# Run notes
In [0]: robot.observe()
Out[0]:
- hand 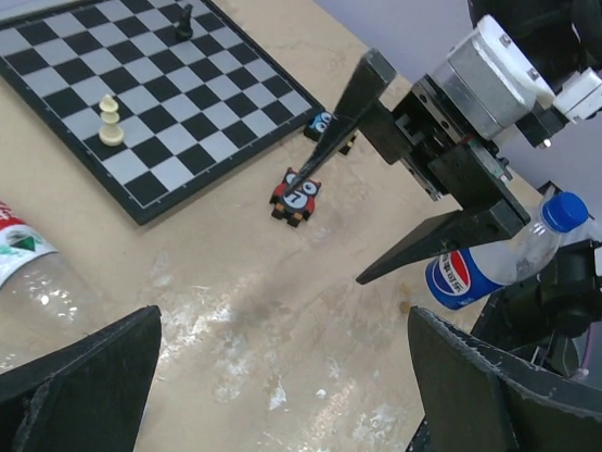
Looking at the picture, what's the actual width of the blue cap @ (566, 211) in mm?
34 millimetres

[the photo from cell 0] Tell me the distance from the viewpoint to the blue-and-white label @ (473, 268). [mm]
409 millimetres

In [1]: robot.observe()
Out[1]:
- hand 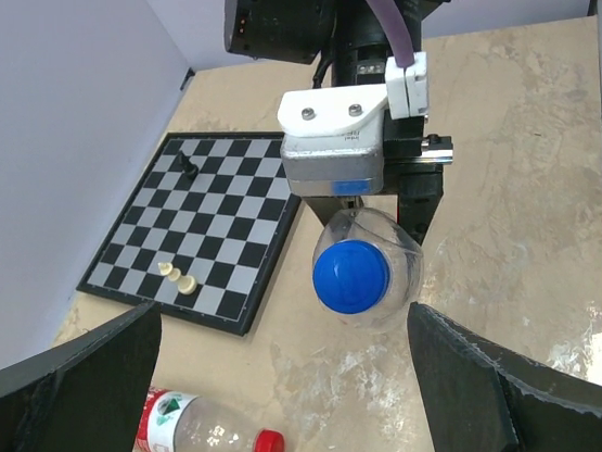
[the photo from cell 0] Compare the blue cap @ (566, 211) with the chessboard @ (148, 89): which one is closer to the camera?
the blue cap

